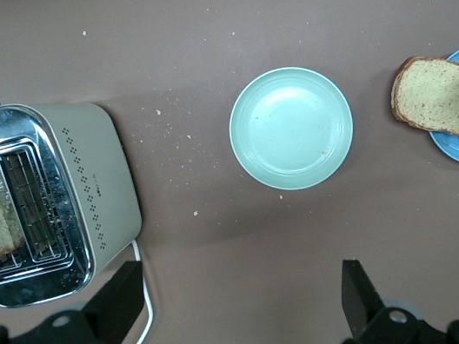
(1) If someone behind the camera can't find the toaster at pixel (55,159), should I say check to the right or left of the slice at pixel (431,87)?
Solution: left
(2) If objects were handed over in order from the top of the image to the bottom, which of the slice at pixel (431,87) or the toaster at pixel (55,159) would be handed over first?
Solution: the slice
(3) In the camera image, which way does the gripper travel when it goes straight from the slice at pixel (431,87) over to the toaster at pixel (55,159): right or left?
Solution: left
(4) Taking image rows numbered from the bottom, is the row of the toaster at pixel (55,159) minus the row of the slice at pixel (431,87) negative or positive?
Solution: negative
